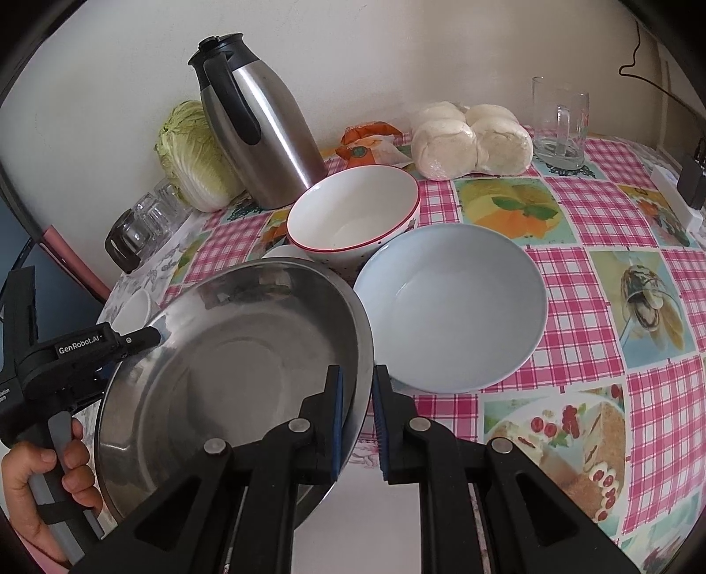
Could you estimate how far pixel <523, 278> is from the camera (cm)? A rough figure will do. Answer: Approx. 14 centimetres.
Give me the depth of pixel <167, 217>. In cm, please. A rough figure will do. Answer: Approx. 43 centimetres.
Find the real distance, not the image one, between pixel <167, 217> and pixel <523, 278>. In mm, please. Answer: Approx. 574 millimetres.
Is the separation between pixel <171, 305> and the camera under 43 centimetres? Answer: Yes.
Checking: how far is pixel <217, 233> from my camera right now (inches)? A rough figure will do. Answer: Approx. 16 inches.
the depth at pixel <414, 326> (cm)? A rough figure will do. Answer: Approx. 17 centimetres.
